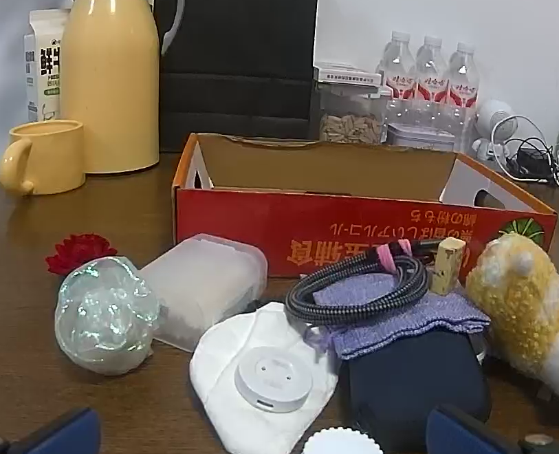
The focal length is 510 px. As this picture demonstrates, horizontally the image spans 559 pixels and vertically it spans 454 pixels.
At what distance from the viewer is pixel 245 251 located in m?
0.349

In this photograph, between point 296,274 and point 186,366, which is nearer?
point 186,366

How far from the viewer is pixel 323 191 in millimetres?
623

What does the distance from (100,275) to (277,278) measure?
17.0cm

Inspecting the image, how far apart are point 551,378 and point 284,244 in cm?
21.8

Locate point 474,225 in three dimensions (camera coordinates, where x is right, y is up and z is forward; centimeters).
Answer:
(16.4, 0.4, 41.2)

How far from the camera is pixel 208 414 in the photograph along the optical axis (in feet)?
0.781

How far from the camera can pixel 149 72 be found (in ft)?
2.145

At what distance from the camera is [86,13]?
592 mm

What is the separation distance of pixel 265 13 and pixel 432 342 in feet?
2.062

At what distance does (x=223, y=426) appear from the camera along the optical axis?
0.758 feet

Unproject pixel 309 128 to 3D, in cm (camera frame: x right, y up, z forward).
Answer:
(4.7, 15.6, 80.1)

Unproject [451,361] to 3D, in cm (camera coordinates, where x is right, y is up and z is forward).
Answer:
(8.9, -6.8, 24.8)

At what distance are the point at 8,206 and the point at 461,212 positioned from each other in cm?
48.2

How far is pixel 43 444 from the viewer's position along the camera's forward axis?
0.098m

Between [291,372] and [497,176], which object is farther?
[497,176]

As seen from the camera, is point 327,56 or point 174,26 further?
point 327,56

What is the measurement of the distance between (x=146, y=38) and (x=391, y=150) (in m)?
0.349

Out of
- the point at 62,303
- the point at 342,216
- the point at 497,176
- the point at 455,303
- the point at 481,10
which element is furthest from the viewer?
the point at 481,10

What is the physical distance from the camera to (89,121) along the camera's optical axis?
2.056 feet

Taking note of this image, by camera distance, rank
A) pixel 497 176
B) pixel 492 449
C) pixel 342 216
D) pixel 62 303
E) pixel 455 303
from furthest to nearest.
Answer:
pixel 497 176 > pixel 342 216 > pixel 455 303 > pixel 62 303 > pixel 492 449

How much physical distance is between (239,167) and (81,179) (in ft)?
0.657

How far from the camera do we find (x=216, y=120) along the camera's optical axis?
31.16 inches
